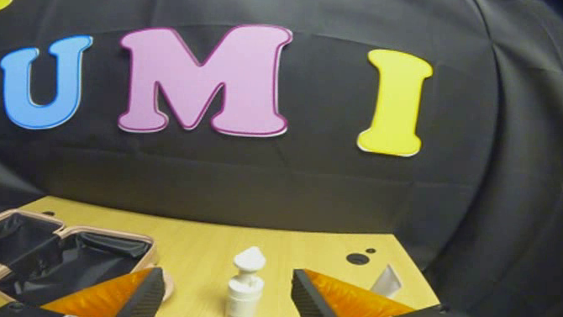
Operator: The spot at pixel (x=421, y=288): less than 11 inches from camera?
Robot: no
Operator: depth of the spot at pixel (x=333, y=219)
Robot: 24.6 inches
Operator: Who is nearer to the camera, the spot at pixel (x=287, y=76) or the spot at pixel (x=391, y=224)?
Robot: the spot at pixel (x=287, y=76)
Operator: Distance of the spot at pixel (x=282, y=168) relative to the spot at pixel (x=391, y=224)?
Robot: 13.3 inches
